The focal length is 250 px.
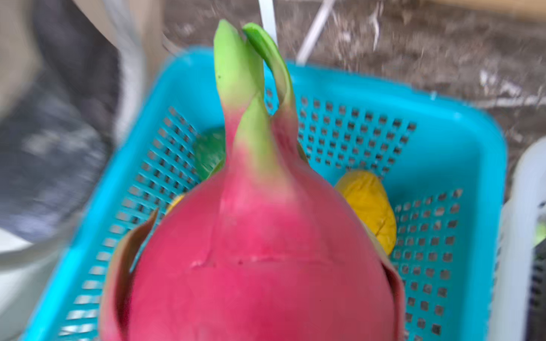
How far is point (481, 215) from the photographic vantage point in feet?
0.52

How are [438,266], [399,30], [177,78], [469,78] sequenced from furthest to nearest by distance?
[399,30], [469,78], [177,78], [438,266]

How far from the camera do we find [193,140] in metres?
0.25

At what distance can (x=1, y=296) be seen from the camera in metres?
0.17

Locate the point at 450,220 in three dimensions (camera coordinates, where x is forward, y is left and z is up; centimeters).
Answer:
(17.8, -12.2, -3.3)

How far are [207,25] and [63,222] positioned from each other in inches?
12.55

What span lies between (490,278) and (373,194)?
3.54 inches

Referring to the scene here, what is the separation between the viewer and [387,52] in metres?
0.33

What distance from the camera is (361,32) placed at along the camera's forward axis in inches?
13.72

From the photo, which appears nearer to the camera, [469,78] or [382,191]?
[382,191]

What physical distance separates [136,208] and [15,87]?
0.358ft

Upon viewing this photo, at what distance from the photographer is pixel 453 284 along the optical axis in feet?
0.51

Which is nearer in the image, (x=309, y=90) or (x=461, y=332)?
(x=461, y=332)

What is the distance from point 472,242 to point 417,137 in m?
0.08

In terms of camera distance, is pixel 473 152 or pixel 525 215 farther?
pixel 473 152

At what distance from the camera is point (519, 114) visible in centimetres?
28.9

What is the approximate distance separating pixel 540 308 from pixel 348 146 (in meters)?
0.20

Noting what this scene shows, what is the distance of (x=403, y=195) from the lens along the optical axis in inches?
9.41

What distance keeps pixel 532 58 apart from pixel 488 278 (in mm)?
299

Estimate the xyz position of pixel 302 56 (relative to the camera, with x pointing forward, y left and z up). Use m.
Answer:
(0.344, -0.038, 0.140)

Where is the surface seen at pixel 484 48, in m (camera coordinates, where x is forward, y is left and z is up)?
(0.322, -0.252, 0.137)

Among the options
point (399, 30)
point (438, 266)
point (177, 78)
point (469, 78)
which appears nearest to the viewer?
point (438, 266)

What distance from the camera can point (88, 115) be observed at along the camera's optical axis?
0.17 metres
